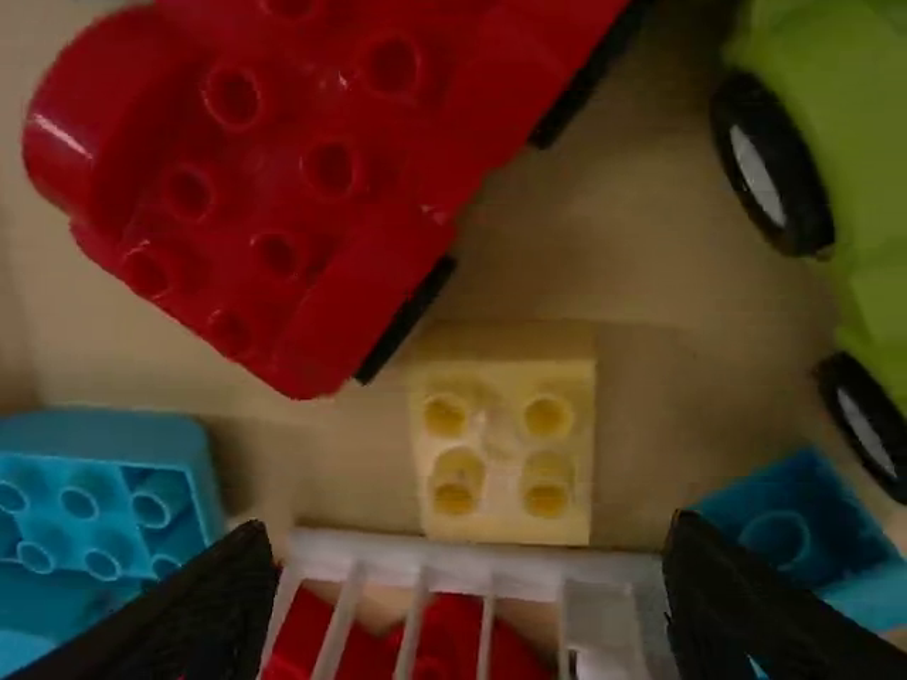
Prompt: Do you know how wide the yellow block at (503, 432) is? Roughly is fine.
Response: The yellow block at (503, 432) has a width of 0.03 m.

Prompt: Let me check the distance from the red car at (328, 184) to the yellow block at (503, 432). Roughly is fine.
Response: A straight line from the red car at (328, 184) to the yellow block at (503, 432) would be 0.05 m long.

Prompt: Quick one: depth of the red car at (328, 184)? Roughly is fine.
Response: The red car at (328, 184) appears at a camera distance of 0.08 m.

